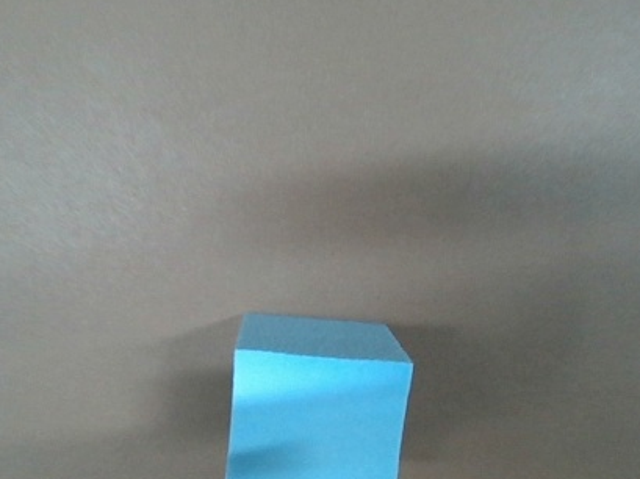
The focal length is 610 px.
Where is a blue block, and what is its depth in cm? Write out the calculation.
Location: (315, 421)
Edge pixels: (230, 416), (403, 430)
Span in the image = sqrt((403 - 230)**2 + (430 - 416)**2) = 174 px
True span ~ 5.5 cm
Depth = focal length * true span / span in the image = 610 * 5.5 / 174 = 19.3 cm
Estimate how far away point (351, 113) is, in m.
0.240
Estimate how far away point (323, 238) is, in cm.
24.8
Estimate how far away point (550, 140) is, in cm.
24.3
